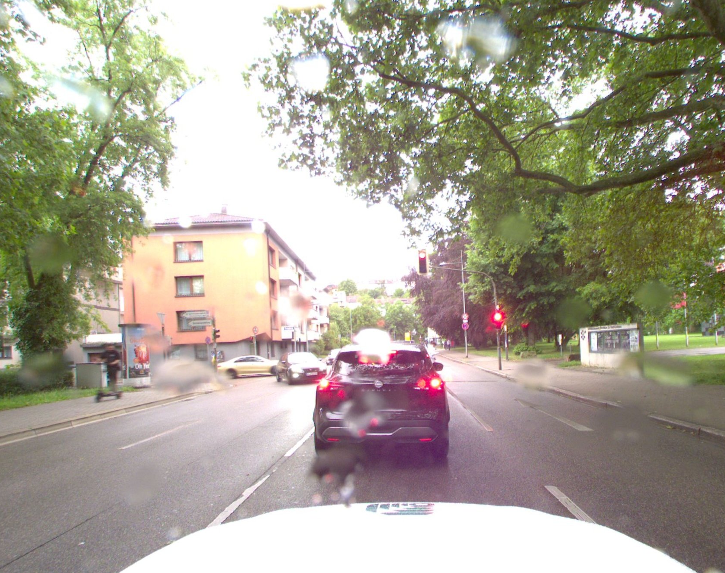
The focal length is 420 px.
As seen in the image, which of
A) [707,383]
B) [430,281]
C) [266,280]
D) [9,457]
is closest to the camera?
[9,457]

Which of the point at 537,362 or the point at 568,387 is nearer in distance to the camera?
the point at 568,387

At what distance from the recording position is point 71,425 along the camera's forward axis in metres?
10.4

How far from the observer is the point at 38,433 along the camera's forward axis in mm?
9486

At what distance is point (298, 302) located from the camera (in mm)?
43841

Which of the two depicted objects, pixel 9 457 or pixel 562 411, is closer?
pixel 9 457

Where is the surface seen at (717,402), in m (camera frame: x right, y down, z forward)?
(7.23, 2.31, 7.78)

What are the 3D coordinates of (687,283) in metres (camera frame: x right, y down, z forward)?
(14.85, -0.16, 18.25)

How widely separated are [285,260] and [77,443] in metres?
37.7

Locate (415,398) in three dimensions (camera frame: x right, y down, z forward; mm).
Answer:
(670, 1407, 5143)

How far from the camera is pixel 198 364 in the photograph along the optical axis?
34588 millimetres

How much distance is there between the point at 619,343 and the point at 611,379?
152 inches

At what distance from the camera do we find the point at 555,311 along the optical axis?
3189cm

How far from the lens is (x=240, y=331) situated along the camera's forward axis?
3453 cm

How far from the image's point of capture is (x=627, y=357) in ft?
51.2

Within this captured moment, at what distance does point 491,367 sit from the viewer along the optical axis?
2411 centimetres

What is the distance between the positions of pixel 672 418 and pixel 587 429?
166cm

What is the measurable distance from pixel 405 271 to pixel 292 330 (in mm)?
29244

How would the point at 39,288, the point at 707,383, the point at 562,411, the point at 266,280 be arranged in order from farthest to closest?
the point at 266,280, the point at 39,288, the point at 707,383, the point at 562,411

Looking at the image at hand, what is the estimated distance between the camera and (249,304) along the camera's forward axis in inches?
1372

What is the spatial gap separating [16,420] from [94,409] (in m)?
1.84

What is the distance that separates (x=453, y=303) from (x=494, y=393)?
116 feet

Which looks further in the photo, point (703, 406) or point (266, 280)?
point (266, 280)
